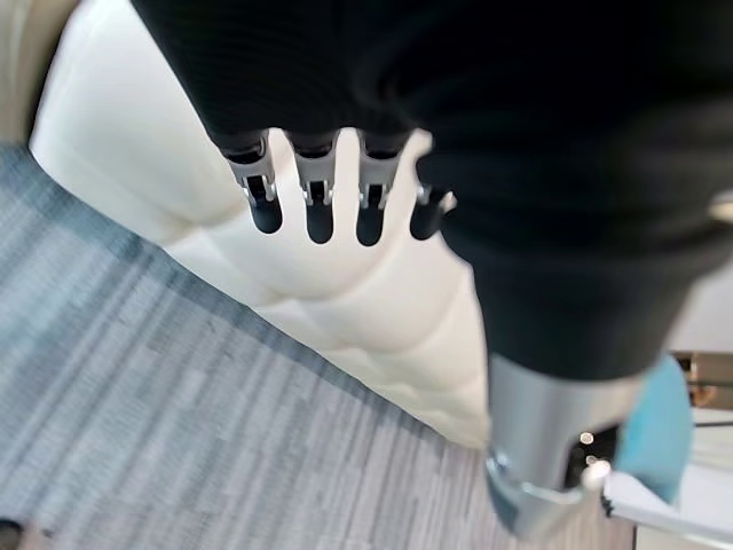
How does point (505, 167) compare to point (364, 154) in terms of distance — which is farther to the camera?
point (364, 154)

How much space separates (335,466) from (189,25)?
92.2 centimetres

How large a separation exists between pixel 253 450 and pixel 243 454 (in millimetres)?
22

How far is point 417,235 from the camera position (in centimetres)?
15.8

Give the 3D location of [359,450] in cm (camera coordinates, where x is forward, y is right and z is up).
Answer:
(91.0, -3.8, -39.3)

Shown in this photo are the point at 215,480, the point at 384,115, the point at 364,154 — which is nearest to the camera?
the point at 384,115

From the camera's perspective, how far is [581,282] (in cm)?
5.2

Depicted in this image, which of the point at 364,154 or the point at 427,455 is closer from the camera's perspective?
the point at 364,154

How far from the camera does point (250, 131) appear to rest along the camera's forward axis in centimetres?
9.5

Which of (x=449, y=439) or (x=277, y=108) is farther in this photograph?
(x=449, y=439)

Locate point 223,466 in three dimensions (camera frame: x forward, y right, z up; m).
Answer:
(0.667, -0.277, -0.317)

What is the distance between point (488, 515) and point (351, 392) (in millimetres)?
957

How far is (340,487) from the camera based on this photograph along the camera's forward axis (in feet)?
2.857

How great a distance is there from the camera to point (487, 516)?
55.47 inches

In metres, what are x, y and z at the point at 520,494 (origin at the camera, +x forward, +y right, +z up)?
(0.072, 0.029, -0.040)

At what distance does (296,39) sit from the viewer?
61 mm

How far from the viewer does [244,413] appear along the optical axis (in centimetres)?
70.1

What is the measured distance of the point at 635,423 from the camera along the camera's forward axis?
0.804m

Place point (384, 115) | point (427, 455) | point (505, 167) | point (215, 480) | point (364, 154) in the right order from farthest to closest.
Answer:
point (427, 455) > point (215, 480) > point (364, 154) > point (384, 115) > point (505, 167)

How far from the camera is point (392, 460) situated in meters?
0.991

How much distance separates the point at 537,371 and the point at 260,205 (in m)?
0.142

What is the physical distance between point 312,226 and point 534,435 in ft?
0.514

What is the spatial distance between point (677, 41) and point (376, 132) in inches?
2.47
